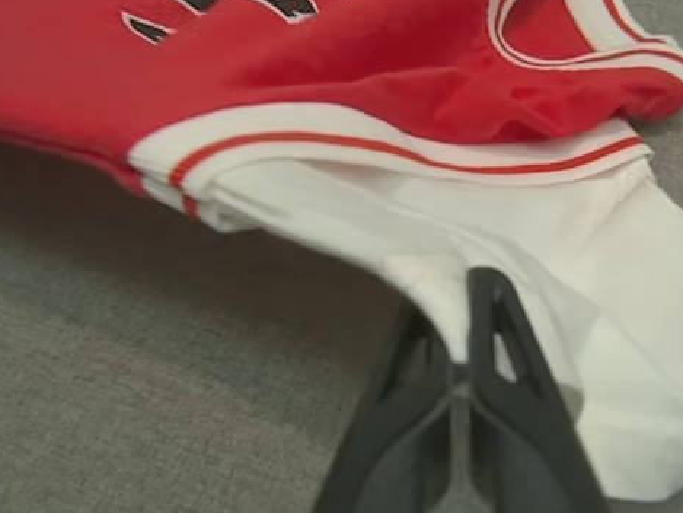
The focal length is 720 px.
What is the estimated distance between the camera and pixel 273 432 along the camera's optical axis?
7.50 inches

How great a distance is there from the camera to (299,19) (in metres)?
0.222

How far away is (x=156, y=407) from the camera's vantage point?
200 mm

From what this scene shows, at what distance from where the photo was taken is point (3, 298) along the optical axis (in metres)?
0.230

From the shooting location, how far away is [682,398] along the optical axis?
0.149 m

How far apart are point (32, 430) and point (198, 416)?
0.044 m

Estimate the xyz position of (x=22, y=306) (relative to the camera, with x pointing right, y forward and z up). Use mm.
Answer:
(-94, 227, -15)

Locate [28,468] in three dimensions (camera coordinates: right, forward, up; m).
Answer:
(-0.079, 0.196, -0.054)

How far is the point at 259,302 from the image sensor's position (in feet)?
0.701

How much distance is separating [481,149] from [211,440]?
0.350ft

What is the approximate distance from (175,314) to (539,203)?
10.9cm

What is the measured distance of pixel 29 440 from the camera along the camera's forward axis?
0.657 ft

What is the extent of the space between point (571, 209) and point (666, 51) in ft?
0.275

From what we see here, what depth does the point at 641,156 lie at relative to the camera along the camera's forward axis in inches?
8.07

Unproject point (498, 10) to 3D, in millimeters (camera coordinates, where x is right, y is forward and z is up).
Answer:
(54, 239, 84)

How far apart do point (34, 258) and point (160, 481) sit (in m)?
0.089

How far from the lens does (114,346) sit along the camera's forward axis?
214 mm
